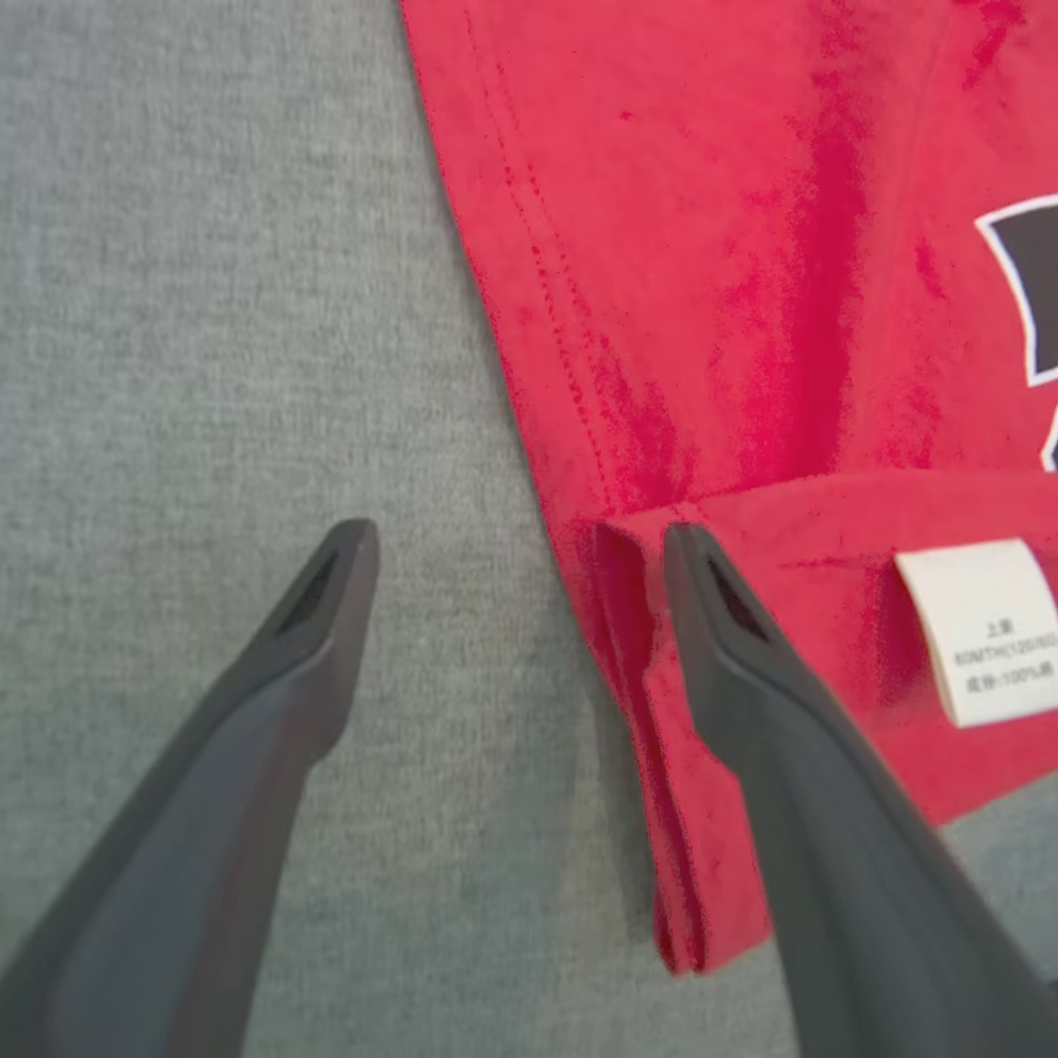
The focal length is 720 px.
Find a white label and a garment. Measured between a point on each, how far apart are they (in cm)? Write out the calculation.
White label: pixel (976, 585), depth ≈ 13.1 cm
Garment: pixel (917, 252), depth ≈ 16.4 cm
Offset across the image ≈ 7.4 cm
Depth offset = 16.4 − 13.1 = 3.3 cm
Straight-line distance = √(offset across the image² + depth offset²) = √(7.4² + 3.3²) = 8.1 cm
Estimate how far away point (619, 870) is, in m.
0.13
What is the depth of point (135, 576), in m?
0.11
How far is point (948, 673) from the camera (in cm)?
12.3
